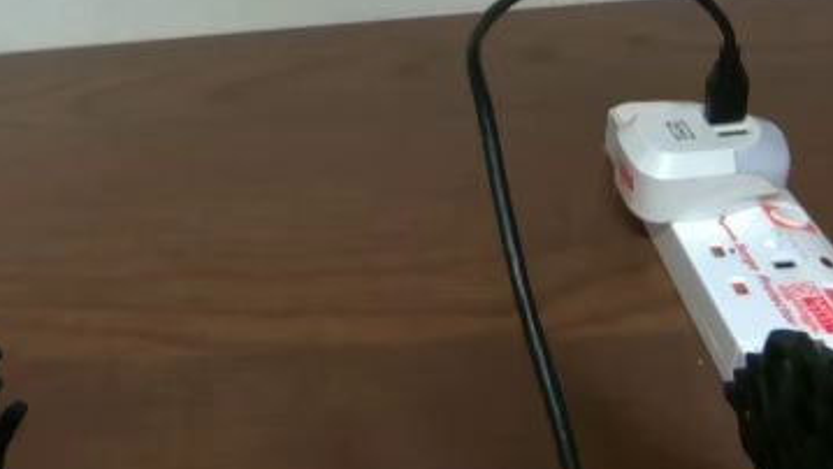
- remaining end effector advance to the white elongated power strip? Reply in plain English.
- The gripper's remaining advance to be level with the white elongated power strip is 0.171 metres.
- Is the black plug found on the right side of the jaws from the camera's view? Return a boolean.
- true
- What's the left-right separation from the fingertips to the white elongated power strip? Reply in plain English.
- The arm's lateral step to align the jaws with the white elongated power strip is 0.159 metres right.
- Would the black plug remain out ahead of the end effector after it moves 0.6 metres forward? Return a boolean.
- false
